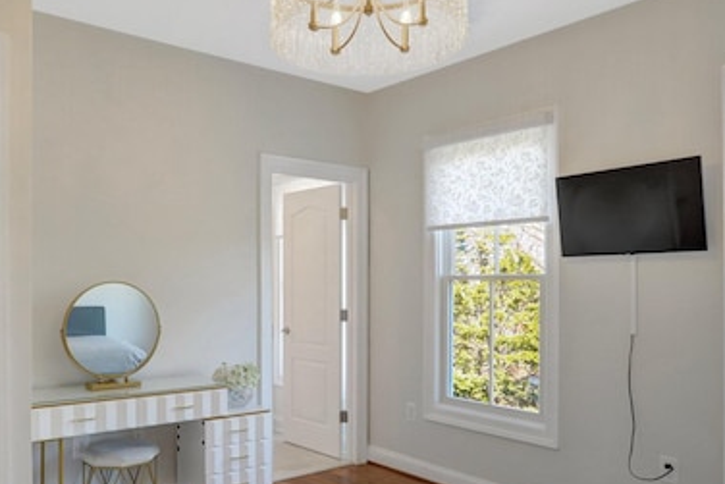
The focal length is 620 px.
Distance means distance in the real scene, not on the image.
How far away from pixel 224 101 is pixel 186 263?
106 cm

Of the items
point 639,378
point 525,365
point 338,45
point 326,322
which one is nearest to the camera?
point 338,45

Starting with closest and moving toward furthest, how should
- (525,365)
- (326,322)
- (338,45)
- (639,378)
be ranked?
(338,45)
(639,378)
(525,365)
(326,322)

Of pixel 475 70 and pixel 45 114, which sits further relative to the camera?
pixel 475 70

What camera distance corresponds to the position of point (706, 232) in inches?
115

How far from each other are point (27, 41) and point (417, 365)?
9.84 feet

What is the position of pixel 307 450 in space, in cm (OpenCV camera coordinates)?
(-44, 167, 482)

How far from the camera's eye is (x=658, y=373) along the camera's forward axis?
306cm

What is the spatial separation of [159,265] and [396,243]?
1.67m

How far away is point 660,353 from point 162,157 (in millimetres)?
2915

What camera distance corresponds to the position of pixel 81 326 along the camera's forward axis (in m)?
3.28

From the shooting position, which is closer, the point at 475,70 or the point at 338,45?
the point at 338,45

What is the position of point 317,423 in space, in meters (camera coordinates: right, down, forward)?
(-0.36, 1.44, 4.80)

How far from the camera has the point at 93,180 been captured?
344 centimetres

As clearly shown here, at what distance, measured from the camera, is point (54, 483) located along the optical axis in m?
3.18

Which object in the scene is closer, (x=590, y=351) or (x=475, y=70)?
(x=590, y=351)

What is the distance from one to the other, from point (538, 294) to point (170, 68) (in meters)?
2.55

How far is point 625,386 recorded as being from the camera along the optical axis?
3180 millimetres

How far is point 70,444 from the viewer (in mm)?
3260

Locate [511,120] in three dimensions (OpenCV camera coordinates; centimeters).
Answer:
(86, -69, 377)

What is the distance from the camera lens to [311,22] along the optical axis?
216cm

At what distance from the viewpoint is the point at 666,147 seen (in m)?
3.12

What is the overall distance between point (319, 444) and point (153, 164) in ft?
8.08
